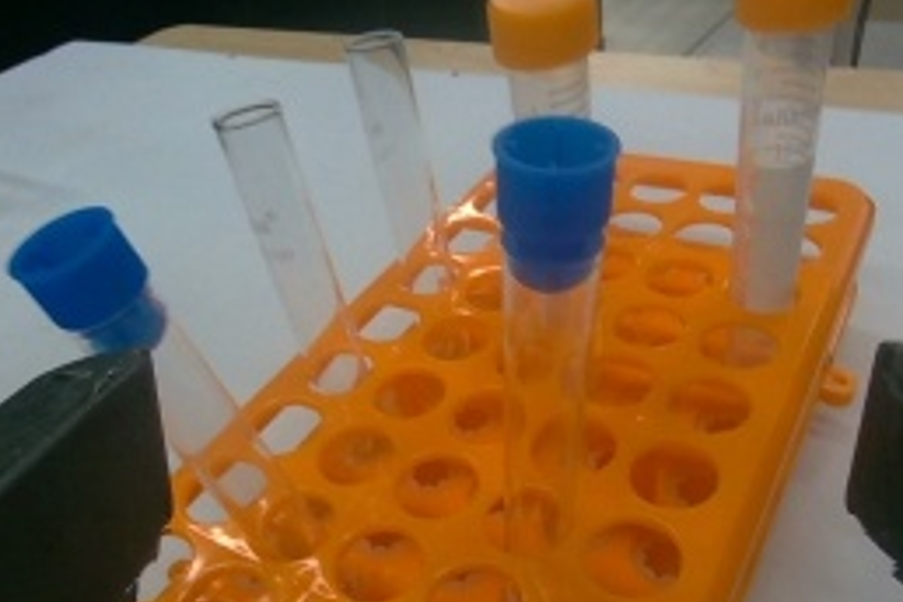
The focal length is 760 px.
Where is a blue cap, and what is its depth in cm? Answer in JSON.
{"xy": [554, 148], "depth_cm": 10.4}
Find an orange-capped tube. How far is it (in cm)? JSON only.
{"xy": [544, 1], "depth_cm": 14.0}
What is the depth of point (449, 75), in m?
0.474
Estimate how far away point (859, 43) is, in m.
1.344
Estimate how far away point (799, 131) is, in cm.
15.7
